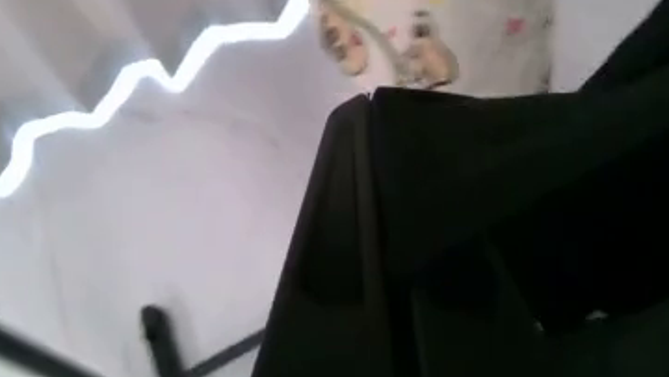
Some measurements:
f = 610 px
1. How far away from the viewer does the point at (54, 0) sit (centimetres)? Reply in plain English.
It's about 103.0 centimetres away.
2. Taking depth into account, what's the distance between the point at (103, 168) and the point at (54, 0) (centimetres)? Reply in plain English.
About 31.1 centimetres.
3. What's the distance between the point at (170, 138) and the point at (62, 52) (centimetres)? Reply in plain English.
Best guess: 27.3 centimetres.
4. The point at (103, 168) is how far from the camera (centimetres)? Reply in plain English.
The point at (103, 168) sits about 110.3 centimetres away.
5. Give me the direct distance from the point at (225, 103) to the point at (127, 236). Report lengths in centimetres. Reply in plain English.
30.1 centimetres
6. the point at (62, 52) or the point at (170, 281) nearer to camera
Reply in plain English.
Looks like the point at (170, 281).
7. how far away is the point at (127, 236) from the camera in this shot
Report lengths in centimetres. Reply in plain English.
Looks like 102.3 centimetres.
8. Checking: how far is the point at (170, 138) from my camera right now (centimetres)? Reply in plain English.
Approximately 111.0 centimetres.
